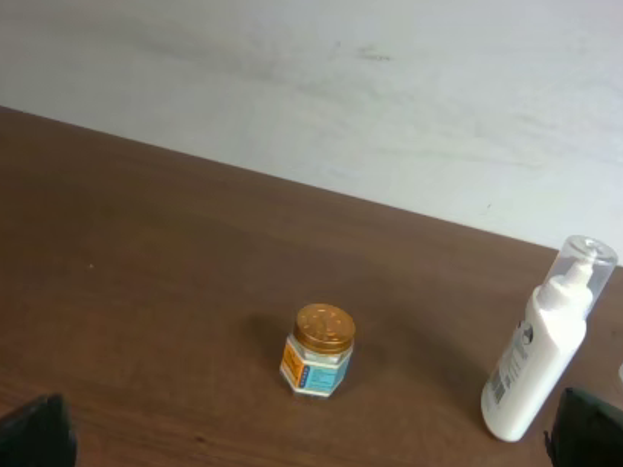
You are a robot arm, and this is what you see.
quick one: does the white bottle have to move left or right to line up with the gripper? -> left
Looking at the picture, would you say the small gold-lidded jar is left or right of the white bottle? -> left
